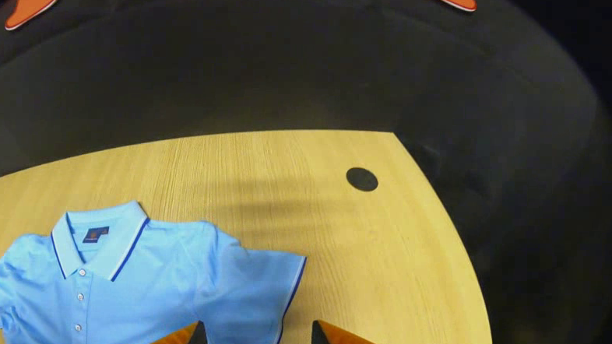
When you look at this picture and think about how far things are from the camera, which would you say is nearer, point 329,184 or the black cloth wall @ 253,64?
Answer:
The black cloth wall @ 253,64.
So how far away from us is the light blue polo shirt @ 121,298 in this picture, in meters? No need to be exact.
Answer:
0.18m.
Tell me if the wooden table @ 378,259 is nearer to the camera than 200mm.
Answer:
Nope.
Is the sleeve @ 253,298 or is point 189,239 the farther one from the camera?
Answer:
Point 189,239.
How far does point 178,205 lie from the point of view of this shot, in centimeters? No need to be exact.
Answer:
29cm.
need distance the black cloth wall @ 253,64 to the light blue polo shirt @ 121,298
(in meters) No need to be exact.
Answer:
0.36m.
